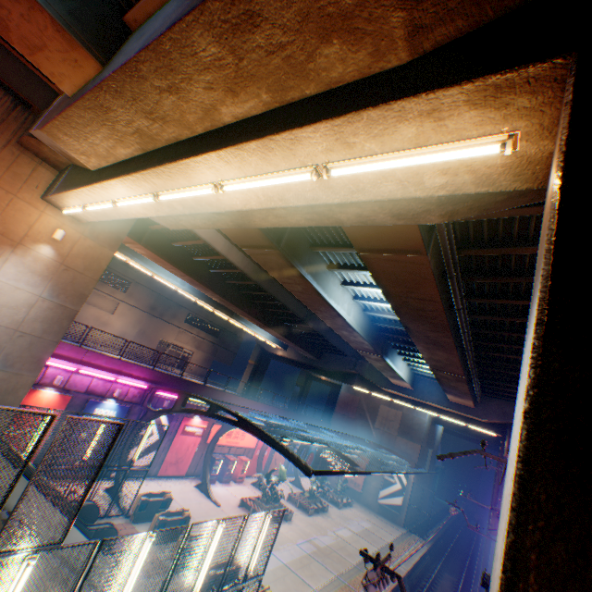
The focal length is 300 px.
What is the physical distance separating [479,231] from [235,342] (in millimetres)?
49229

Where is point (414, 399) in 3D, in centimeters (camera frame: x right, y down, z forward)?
(1229, 1067, 3061)

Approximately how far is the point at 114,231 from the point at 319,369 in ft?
96.9

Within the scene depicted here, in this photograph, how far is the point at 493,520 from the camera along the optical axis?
19.8 m

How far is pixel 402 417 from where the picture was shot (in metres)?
38.7

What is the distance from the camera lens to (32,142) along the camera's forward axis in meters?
10.7

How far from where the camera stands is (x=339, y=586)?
17469mm

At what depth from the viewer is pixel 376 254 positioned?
9102 millimetres

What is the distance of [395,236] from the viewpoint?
7.88 m

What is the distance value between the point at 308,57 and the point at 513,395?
28938 mm

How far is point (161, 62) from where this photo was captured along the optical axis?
459 cm

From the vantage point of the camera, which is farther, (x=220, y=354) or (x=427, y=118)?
(x=220, y=354)

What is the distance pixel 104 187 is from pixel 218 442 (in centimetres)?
2362

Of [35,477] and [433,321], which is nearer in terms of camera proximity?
[35,477]

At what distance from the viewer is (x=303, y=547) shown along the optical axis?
66.7 ft

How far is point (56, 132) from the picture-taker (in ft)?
25.4

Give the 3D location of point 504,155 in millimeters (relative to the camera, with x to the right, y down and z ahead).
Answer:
(2332, -1566, 3309)

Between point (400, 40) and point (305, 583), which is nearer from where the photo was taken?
point (400, 40)

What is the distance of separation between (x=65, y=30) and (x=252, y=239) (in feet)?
22.8

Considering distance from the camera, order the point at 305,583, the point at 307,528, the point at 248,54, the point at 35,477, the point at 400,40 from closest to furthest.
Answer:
the point at 400,40 → the point at 248,54 → the point at 35,477 → the point at 305,583 → the point at 307,528

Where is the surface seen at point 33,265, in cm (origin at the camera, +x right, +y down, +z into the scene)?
(-1030, -122, 1162)

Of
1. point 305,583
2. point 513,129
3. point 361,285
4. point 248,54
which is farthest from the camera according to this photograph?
point 305,583

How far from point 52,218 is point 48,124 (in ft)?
18.9
